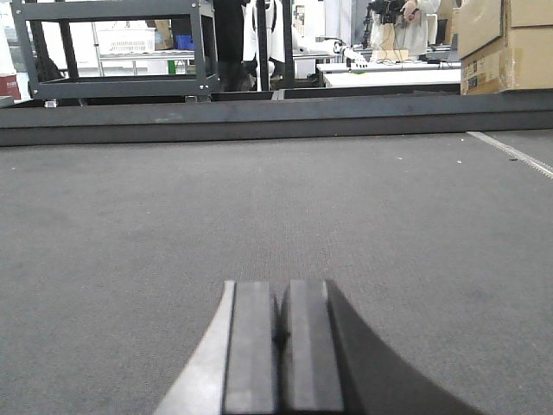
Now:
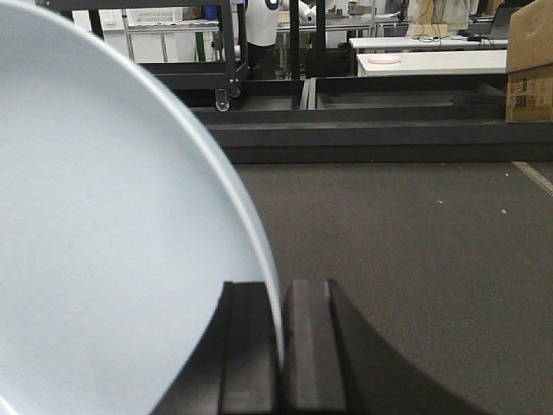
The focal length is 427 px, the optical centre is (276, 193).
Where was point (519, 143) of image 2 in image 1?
[472, 113]
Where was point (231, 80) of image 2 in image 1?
[201, 86]
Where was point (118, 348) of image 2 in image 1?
out of view
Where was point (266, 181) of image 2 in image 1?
[233, 151]
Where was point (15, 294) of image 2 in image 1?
out of view
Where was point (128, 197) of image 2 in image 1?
out of view
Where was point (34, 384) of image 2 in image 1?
out of view
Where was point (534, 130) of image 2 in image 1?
[485, 99]
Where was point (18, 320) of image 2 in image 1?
out of view
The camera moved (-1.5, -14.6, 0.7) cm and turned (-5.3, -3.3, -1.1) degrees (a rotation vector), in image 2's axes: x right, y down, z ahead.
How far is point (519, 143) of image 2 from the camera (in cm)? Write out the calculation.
Match in image 1: (472, 113)
Lens distortion: small
Without the rotation = (472, 113) rotated by (5.3, 3.3, 1.1) degrees = (509, 73)
Shift in y = 73 - 143 = -70 px
Pixels from centre = 73 - 193 = -120 px
Depth = (focal length × move down - pixels from centre × move ahead) / shift = (427 × (-14.6) - (-120) × 0.7) / (-70) = (-6234.2 - (-84)) / (-70) = -6150.2 / (-70) = 87.9 cm
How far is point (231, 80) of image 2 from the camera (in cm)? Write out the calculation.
Match in image 1: (201, 86)
Lens distortion: small
Without the rotation = (201, 86) rotated by (5.3, 3.3, 1.1) degrees = (227, 43)
Shift in y = 43 - 80 = -37 px
Pixels from centre = 43 - 193 = -150 px
Depth = (focal length × move down - pixels from centre × move ahead) / shift = (427 × (-14.6) - (-150) × 0.7) / (-37) = (-6234.2 - (-105)) / (-37) = -6129.2 / (-37) = 165.7 cm
